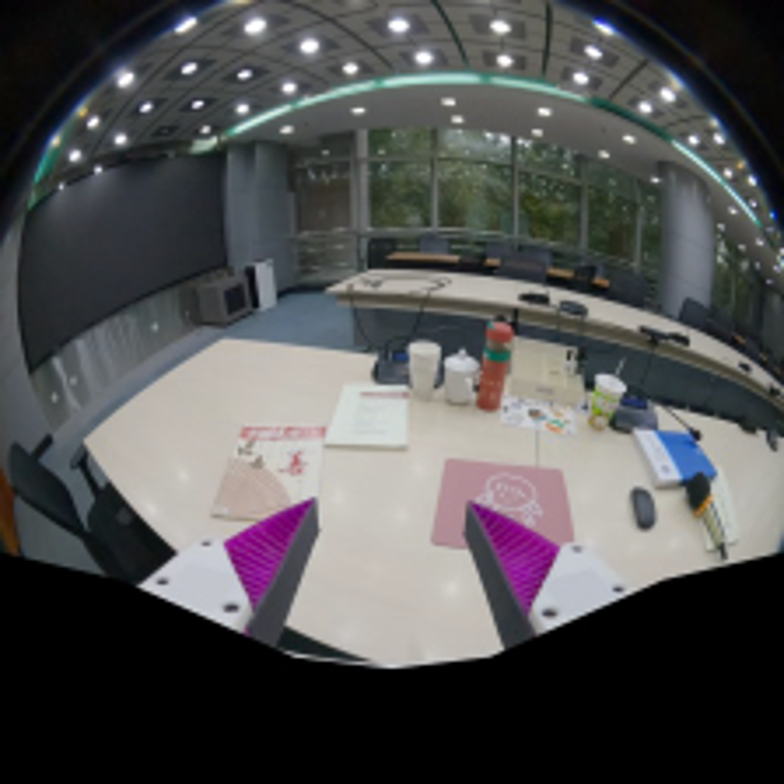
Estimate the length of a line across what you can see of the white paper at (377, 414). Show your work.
Physical size ≈ 18.0 cm
Endpoints: (334, 414), (407, 414)
Apparent size = 407 - 334 = 73 px
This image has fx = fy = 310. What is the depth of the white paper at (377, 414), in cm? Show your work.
Depth = focal length * physical size / apparent size = 310 * 18.0 / 73 = 76.4 cm
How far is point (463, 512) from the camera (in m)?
0.503
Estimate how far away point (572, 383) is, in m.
0.773
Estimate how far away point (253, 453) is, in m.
0.631
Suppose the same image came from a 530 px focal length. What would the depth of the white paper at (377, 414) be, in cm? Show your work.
Depth = focal length * physical size / apparent size = 530 * 18.0 / 73 = 130.7 cm
